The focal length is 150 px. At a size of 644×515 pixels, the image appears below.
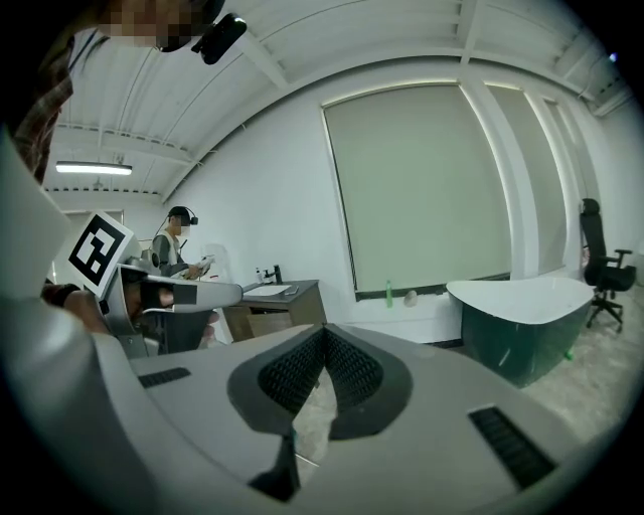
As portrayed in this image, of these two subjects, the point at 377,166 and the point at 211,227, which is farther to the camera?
the point at 211,227

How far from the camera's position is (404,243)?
1.221 m

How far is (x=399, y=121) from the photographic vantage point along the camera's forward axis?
1.063 m

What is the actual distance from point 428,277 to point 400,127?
138.8 centimetres

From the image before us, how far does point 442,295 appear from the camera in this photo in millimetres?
1165

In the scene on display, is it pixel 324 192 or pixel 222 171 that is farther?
pixel 222 171

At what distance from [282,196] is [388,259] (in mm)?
1147

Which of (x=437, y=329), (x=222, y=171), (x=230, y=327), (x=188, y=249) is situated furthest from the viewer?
(x=188, y=249)

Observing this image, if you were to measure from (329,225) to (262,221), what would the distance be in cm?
74.3

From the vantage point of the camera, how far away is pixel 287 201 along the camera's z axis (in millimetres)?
1371

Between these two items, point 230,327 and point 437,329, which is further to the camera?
point 230,327

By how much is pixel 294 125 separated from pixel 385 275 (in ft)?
5.653

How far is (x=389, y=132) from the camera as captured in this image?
1117 millimetres

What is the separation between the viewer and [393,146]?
1129mm

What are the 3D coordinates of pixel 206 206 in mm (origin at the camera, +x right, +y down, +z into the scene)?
(-1744, -696, 1878)

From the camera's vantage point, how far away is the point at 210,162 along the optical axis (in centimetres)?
178.3

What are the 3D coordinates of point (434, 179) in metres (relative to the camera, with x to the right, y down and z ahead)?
(0.932, -0.630, 1.054)

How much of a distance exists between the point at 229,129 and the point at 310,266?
2015 millimetres

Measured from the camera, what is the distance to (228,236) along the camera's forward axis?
68.24 inches

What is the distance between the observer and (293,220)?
4.502 feet

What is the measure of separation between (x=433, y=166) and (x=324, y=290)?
1457 millimetres

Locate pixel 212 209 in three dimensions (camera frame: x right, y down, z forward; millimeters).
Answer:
(-1570, -618, 1821)

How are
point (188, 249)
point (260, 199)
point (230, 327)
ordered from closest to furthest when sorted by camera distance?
point (230, 327) < point (260, 199) < point (188, 249)
